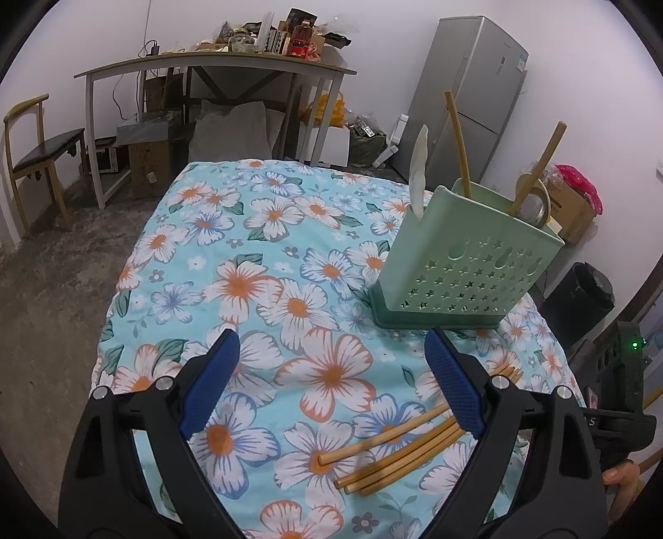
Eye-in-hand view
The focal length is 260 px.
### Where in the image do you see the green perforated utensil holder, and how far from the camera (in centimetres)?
(468, 257), 19.0 cm

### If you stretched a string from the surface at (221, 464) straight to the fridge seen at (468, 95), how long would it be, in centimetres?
212.4

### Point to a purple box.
Not in frame.

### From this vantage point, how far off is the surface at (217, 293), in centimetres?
19.6

